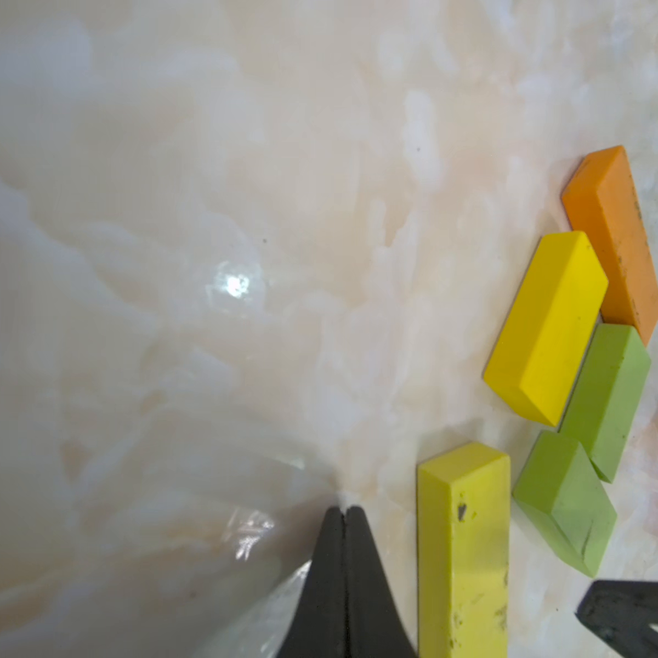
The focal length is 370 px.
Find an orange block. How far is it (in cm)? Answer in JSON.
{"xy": [615, 239], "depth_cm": 14.5}
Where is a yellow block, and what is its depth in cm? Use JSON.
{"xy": [544, 328], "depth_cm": 12.0}
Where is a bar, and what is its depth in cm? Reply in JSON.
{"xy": [464, 546], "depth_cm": 10.4}
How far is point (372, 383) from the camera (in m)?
0.100
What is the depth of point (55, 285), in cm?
6.2
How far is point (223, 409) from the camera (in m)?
0.079
